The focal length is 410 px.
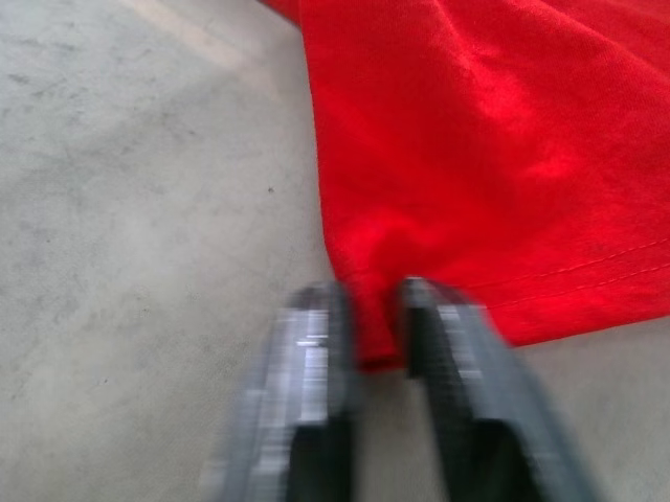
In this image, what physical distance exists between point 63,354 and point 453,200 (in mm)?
107

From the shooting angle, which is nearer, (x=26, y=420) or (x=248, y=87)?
(x=26, y=420)

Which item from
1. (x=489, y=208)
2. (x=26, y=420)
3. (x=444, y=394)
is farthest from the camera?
(x=489, y=208)

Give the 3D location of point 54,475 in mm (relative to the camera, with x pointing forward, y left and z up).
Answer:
(85, 58, -48)

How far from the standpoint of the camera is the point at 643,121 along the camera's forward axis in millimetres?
128

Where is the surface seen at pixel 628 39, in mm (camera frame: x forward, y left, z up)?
(146, -107, 76)

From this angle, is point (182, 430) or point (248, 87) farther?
point (248, 87)

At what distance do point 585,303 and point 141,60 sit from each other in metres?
0.158

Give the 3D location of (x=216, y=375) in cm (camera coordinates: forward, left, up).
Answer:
(9.6, 2.8, -3.0)

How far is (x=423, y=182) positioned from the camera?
11.8 centimetres

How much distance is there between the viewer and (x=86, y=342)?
98mm

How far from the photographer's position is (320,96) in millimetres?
127

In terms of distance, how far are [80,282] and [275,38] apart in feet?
0.351

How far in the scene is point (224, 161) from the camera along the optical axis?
124 millimetres

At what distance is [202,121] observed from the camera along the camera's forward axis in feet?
0.428

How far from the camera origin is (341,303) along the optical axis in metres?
0.080

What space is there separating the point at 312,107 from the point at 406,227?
0.055 meters

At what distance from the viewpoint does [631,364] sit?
4.12 inches

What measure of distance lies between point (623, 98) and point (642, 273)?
60mm

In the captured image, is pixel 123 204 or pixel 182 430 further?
pixel 123 204

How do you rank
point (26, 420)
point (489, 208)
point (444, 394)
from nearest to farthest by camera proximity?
point (444, 394)
point (26, 420)
point (489, 208)

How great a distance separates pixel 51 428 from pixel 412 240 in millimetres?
95

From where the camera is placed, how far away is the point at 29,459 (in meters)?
0.086
